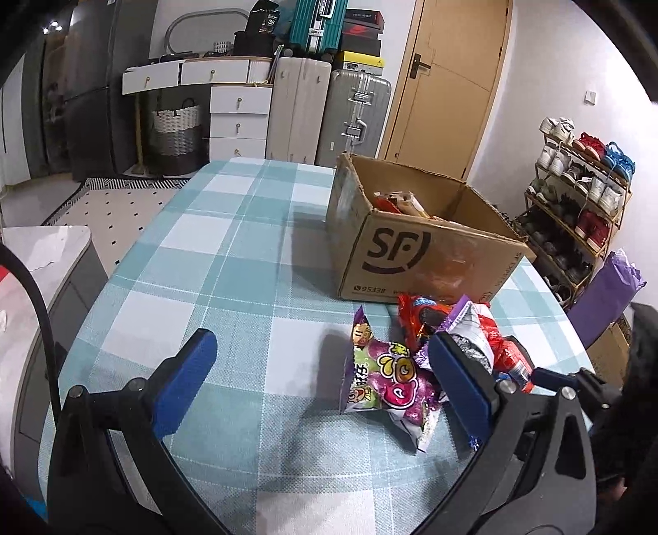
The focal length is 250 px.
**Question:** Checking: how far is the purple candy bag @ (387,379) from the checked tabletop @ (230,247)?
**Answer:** Approximately 0.257 metres.

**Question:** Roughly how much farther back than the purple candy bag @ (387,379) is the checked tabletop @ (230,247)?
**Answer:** Approximately 0.148 metres.

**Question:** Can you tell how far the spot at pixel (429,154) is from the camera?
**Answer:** Approximately 2.487 metres.

